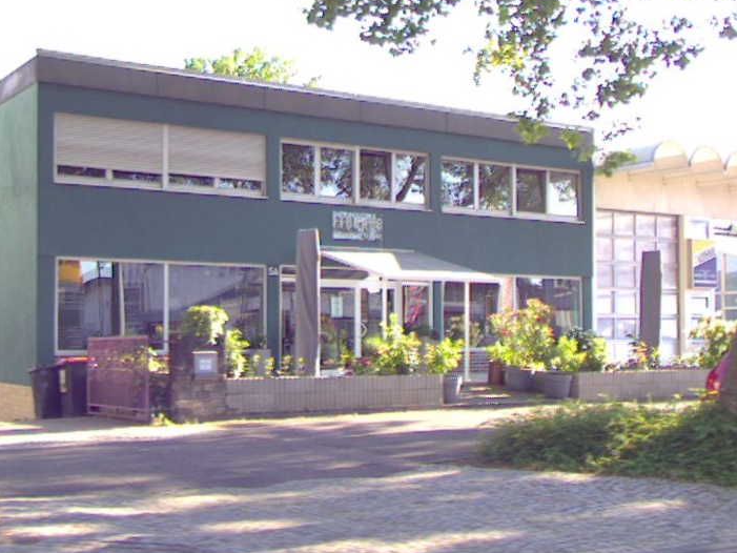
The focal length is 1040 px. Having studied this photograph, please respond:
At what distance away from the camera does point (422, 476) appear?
10.7 meters

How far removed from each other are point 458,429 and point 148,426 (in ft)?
14.1

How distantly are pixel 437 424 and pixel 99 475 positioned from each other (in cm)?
636

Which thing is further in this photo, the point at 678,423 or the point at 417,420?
the point at 417,420

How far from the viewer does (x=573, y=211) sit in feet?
94.6

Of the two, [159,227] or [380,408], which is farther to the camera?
[159,227]

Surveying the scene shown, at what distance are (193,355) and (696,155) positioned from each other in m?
18.6

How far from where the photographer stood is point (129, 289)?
2956cm

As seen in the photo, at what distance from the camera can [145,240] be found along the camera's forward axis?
21.0 m

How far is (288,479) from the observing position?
32.9 ft

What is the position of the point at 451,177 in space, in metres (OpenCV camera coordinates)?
(2.46, -2.93, 32.75)

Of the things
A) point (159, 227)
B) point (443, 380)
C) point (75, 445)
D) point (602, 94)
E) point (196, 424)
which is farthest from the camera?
point (159, 227)

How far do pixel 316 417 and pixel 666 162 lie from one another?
1651cm

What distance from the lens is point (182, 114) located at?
71.0ft

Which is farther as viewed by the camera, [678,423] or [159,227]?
[159,227]

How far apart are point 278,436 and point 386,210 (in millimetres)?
12297

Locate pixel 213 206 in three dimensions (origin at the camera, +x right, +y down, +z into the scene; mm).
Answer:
(-3338, -1439, 21990)

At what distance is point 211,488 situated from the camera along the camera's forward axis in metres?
9.33

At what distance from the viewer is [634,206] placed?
30713 mm

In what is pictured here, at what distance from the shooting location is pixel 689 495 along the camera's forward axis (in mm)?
9781

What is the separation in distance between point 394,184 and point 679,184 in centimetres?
949

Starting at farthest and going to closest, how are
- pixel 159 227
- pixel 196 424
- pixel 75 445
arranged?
pixel 159 227, pixel 196 424, pixel 75 445

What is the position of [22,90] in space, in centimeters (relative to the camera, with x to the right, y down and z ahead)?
(-691, -358, 2007)
